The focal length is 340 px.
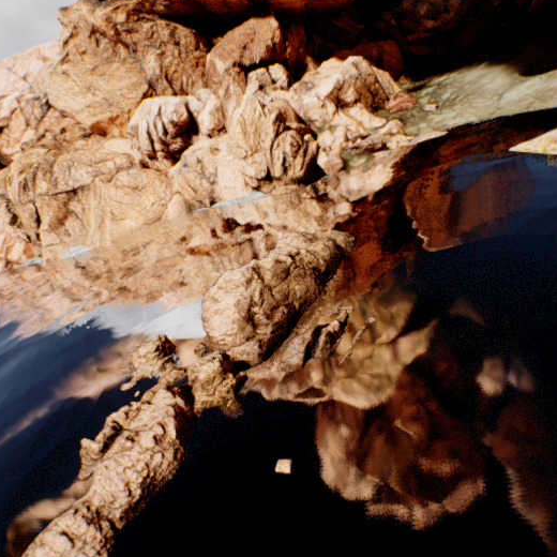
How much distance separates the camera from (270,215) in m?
27.0

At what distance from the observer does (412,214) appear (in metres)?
17.7

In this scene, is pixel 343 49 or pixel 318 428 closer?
pixel 318 428

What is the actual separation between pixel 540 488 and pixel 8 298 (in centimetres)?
4617

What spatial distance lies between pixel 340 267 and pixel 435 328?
5932 millimetres

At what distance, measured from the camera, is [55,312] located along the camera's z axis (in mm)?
25556

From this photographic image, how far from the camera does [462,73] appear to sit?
3609 centimetres

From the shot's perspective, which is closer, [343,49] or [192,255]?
[192,255]

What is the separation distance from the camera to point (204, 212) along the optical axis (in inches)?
1501

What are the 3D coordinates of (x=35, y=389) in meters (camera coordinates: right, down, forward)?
(-11.55, 5.28, 15.73)

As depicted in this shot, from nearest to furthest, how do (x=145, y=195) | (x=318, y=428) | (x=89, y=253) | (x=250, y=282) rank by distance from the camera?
(x=318, y=428)
(x=250, y=282)
(x=89, y=253)
(x=145, y=195)

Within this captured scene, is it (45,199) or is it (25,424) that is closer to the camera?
(25,424)

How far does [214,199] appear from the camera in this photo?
38805 mm

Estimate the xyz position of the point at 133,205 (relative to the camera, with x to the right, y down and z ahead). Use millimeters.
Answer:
(-19534, -9826, 45024)

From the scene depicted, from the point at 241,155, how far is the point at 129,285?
1616 centimetres

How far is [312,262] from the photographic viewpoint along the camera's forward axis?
14.2 m

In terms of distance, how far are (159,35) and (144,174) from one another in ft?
55.2

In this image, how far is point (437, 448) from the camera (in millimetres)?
7290

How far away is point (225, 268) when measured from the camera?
2067 cm

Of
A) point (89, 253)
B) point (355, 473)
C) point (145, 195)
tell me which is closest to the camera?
point (355, 473)

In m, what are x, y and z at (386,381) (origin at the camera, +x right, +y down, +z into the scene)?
(2.82, 2.73, 9.20)

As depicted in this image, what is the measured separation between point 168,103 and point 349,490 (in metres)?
46.6

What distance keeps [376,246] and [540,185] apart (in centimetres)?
742
